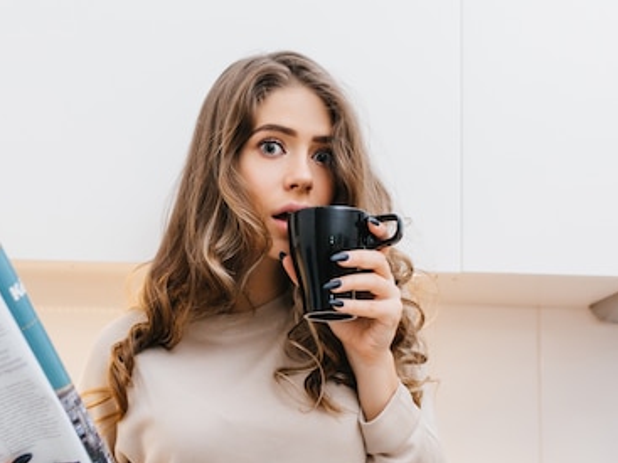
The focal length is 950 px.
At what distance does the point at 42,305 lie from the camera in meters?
1.43

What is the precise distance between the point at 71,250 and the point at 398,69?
46 centimetres

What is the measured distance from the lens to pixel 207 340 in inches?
40.6

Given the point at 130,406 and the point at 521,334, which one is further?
the point at 521,334

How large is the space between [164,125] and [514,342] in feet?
2.05

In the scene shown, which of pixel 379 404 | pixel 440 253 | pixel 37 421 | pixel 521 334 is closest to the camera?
pixel 37 421

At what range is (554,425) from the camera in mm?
1398

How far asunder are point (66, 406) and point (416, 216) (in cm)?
57

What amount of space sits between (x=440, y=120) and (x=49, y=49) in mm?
494

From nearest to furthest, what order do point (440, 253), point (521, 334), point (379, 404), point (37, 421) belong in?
point (37, 421)
point (379, 404)
point (440, 253)
point (521, 334)

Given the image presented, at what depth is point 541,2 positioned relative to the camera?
1.18 m

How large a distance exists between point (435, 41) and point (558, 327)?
0.50 metres

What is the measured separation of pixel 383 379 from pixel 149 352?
258mm

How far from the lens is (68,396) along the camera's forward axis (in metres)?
0.68

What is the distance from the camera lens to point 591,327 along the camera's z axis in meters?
1.44

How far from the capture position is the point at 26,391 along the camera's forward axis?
65cm

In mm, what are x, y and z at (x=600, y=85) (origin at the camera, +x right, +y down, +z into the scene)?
(350, -176, 1166)

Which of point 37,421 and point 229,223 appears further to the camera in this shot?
point 229,223

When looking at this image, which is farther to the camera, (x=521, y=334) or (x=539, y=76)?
(x=521, y=334)

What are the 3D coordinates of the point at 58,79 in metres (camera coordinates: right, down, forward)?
(-0.31, -0.19, 1.17)

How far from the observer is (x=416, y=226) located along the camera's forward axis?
44.7 inches

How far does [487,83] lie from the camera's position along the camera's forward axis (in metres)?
1.17

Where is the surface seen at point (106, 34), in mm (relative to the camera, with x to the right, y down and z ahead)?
(-254, -248, 1181)
